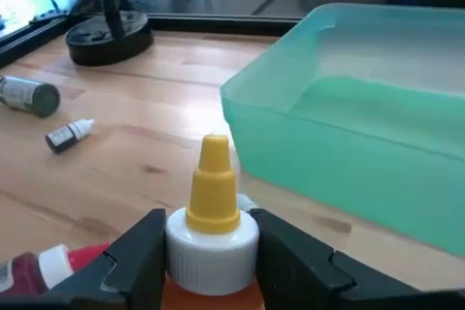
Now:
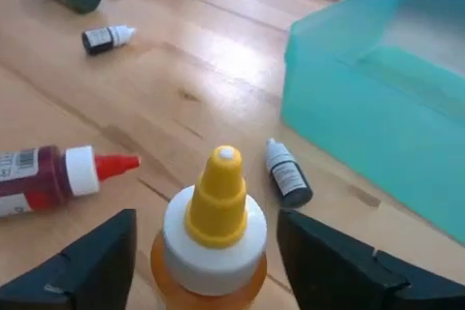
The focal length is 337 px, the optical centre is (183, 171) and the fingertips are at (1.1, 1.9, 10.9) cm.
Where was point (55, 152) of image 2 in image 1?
[28, 259]
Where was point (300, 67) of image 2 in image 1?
[240, 123]
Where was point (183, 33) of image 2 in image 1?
[139, 112]
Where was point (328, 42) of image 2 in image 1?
[265, 92]
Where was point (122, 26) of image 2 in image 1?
[80, 120]
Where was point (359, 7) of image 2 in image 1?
[283, 54]
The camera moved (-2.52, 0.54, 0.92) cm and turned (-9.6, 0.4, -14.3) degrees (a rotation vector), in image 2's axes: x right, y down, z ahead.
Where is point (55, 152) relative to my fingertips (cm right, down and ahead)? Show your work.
In image 1: (28, 259)
Lens distortion: small
Corrected for the turn = (28, 259) rotated by (9.6, -0.4, 14.3) degrees = (18, 161)
Shift in x = 18 - 55 = -37 px
Pixels from centre = 18 - 183 = -165 px
Depth = (focal length · move right - pixels from centre · move ahead) / shift = (337 · (-2.52) - (-165) · 0.92) / (-37) = (-849.24 - (-151.8)) / (-37) = -697.44 / (-37) = 18.8 cm
Right of the camera = (x - centre x) · depth / focal length = (55 - 183) · 18.8 / 337 = -7.1 cm
Down from the camera = (y - centre y) · depth / focal length = (152 - 171) · 18.8 / 337 = -1.1 cm
From the fingertips = (right, down, depth) - fingertips = (-7.1, -1.1, 18.8) - (1.1, 1.9, 10.9) = (-8.2, -3.0, 7.9) cm
Would closing now pinch that exact spot? no
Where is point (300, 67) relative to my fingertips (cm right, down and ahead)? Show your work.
In image 1: (240, 123)
Lens distortion: small
Corrected for the turn = (240, 123) rotated by (9.6, -0.4, 14.3) degrees = (257, 80)
Shift in x = 257 - 300 = -43 px
Pixels from centre = 257 - 183 = 74 px
Depth = (focal length · move right - pixels from centre · move ahead) / shift = (337 · (-2.52) - 74 · 0.92) / (-43) = (-849.24 - 68.08) / (-43) = -917.32 / (-43) = 21.3 cm
Right of the camera = (x - centre x) · depth / focal length = (300 - 183) · 21.3 / 337 = 7.4 cm
Down from the camera = (y - centre y) · depth / focal length = (67 - 171) · 21.3 / 337 = -6.6 cm
From the fingertips = (right, down, depth) - fingertips = (7.4, -6.6, 21.3) - (1.1, 1.9, 10.9) = (6.3, -8.5, 10.4) cm
Would closing now pinch that exact spot? no
